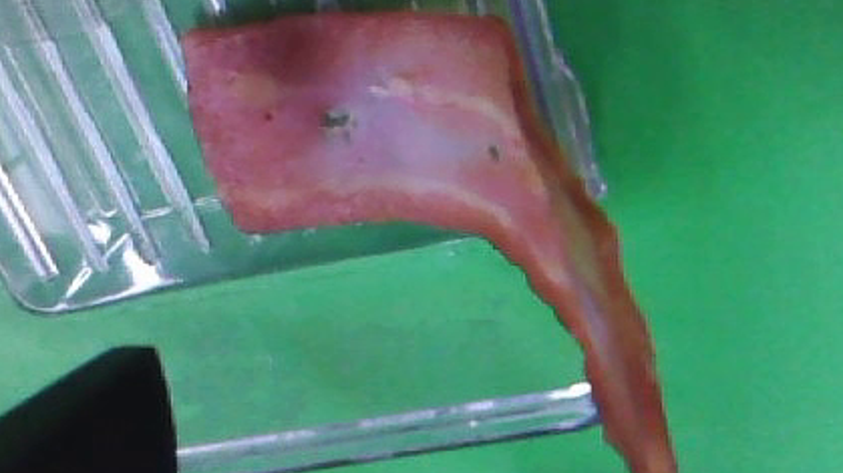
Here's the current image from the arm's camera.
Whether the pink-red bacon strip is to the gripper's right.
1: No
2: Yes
1
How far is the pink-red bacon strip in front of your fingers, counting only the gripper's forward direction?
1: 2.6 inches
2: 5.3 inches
1
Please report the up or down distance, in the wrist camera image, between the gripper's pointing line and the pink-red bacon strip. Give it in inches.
0.6 inches up
